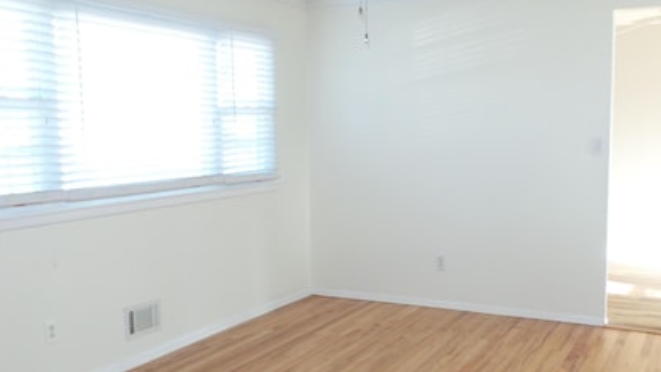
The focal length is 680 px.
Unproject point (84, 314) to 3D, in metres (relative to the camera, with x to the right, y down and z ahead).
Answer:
(-1.40, 0.74, 3.94)

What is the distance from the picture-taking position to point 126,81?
422 cm

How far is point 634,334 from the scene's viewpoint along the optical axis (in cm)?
468

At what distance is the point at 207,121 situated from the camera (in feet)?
15.9

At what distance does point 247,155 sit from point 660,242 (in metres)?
4.67

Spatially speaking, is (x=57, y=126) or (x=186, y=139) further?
(x=186, y=139)

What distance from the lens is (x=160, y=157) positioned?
4477 mm

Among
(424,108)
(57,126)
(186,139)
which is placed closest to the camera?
(57,126)

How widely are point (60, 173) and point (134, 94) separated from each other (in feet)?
2.38

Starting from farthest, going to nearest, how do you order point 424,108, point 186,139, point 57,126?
point 424,108 → point 186,139 → point 57,126

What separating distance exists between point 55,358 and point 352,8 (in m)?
3.57

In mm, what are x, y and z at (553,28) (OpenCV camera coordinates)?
(1642, -1159, 4970)

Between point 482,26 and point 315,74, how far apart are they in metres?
1.53

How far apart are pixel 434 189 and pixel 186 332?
2242 millimetres

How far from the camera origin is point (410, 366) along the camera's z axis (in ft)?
13.6

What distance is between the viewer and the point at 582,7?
4864 millimetres

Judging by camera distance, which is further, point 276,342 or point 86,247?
point 276,342

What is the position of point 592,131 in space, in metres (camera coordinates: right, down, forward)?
(1.90, -0.40, 4.86)

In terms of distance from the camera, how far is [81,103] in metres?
3.93

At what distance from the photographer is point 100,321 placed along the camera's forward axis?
405cm

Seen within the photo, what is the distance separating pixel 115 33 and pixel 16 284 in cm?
155

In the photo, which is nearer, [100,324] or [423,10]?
[100,324]

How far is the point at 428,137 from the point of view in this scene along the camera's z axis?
5.52m
